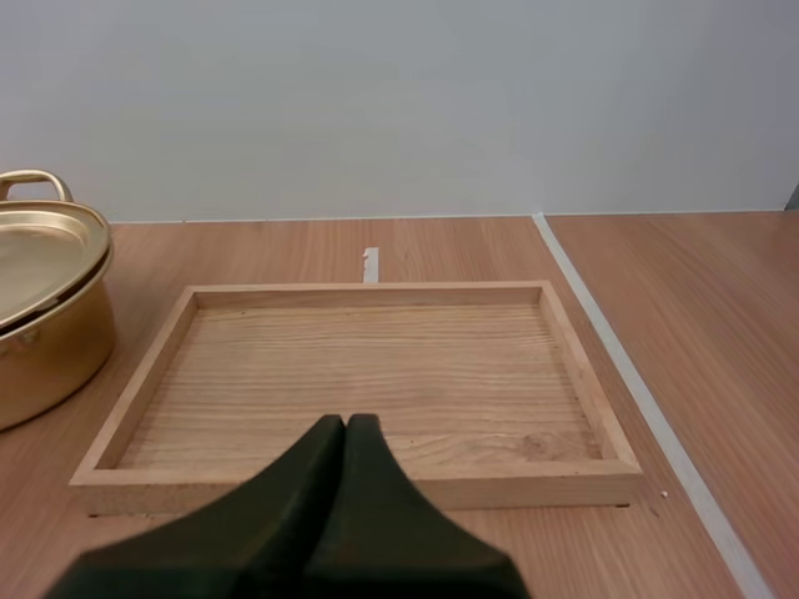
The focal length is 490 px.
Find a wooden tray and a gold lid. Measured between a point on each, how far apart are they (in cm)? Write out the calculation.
Wooden tray: at (476, 374), depth ≈ 29.2 cm
Gold lid: at (54, 242), depth ≈ 29.7 cm
Gap across the image ≈ 27.3 cm
Depth gap = 29.7 - 29.2 = 0.5 cm
Straight-line distance = sqrt(gap across the image^2 + depth gap^2) = sqrt(27.3^2 + 0.5^2) = 27.3 cm
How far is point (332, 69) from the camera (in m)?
0.392
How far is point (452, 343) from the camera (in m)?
0.314
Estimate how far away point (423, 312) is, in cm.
34.1
